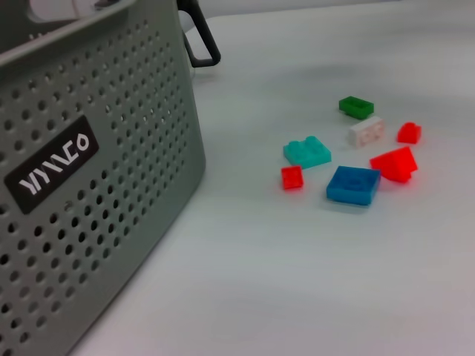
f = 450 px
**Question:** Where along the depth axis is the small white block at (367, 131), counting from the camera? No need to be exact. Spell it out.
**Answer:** thirty-nine centimetres

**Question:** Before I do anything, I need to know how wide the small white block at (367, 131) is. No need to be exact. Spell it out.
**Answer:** two centimetres

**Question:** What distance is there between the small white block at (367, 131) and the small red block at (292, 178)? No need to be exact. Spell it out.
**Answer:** nine centimetres

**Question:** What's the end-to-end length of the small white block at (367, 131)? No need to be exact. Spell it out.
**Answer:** three centimetres

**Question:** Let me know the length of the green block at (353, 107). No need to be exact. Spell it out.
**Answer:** three centimetres

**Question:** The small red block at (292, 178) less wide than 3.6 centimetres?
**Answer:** yep

